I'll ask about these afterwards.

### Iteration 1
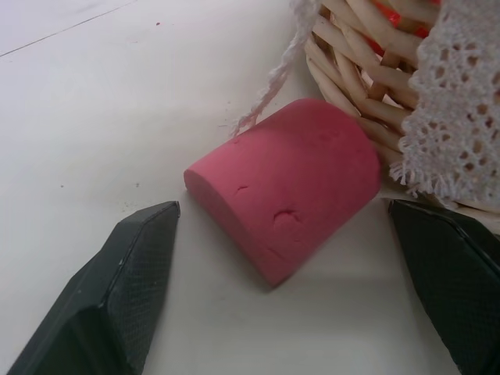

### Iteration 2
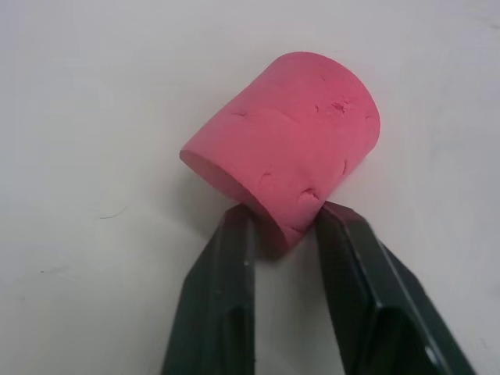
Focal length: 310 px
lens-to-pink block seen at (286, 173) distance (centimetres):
8.1
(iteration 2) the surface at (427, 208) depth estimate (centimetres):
10.0
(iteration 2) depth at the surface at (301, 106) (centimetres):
8.8
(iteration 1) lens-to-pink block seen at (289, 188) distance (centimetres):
8.2
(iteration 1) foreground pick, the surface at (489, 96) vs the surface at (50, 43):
surface at (489, 96)
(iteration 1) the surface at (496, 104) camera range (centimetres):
6.5
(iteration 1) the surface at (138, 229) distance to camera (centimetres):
7.1
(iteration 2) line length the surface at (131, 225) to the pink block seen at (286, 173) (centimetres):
5.5
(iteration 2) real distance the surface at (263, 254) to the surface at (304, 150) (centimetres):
3.4
